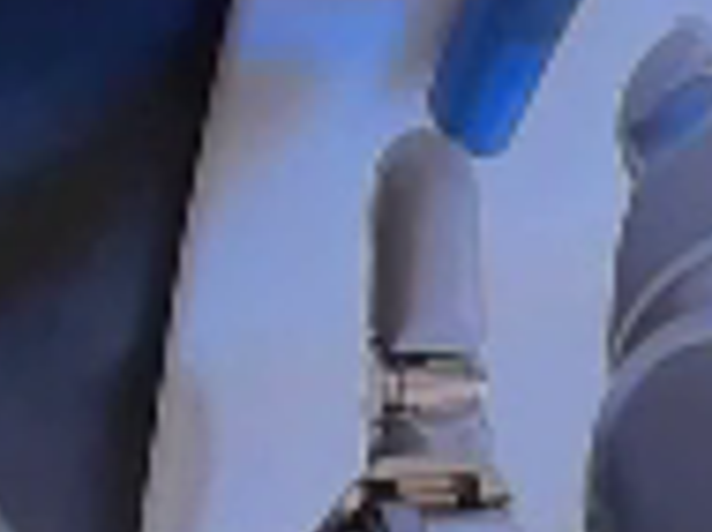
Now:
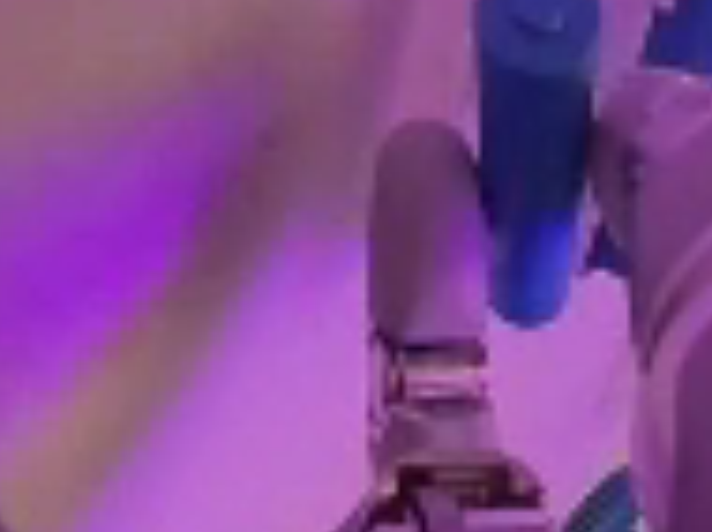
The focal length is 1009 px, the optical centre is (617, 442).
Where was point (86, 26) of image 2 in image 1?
out of view
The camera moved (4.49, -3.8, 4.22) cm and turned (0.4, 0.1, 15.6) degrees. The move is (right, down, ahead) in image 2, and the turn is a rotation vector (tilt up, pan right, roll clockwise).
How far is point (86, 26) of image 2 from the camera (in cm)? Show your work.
Match in image 1: out of view, so can't triangulate
Depth by eye: about 9.1 cm
